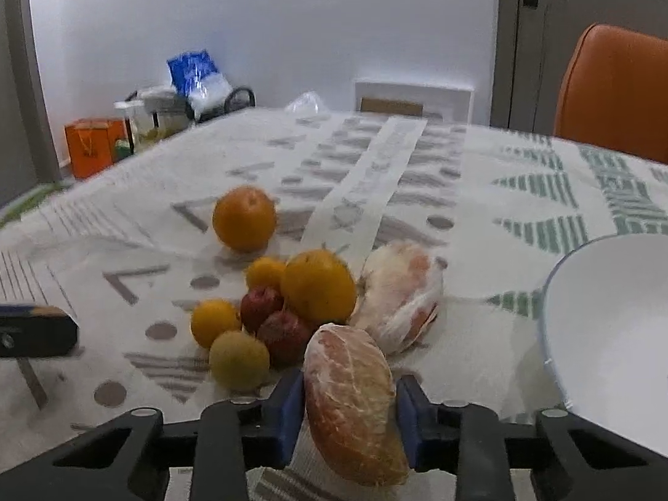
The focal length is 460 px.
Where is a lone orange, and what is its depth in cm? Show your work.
Pixel: (244, 218)
Endpoints: (244, 185), (244, 254)
Size in pixels = 254 - 185 = 69 px
True size ~ 4.4 cm
Distance = focal length * true size / size in pixels = 460 * 4.4 / 69 = 29.3 cm
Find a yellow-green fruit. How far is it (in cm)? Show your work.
Pixel: (239, 360)
Endpoints: (212, 343), (264, 382)
Size in pixels = sqrt((264 - 212)**2 + (382 - 343)**2) = 65 px
True size ~ 2.8 cm
Distance = focal length * true size / size in pixels = 460 * 2.8 / 65 = 19.8 cm
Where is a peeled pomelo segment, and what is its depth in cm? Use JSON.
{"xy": [354, 408], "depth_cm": 12.1}
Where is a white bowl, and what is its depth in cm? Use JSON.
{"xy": [649, 333], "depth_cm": 20.7}
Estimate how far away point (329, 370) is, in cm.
13.0
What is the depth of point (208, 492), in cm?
6.1
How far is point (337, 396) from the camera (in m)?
0.124
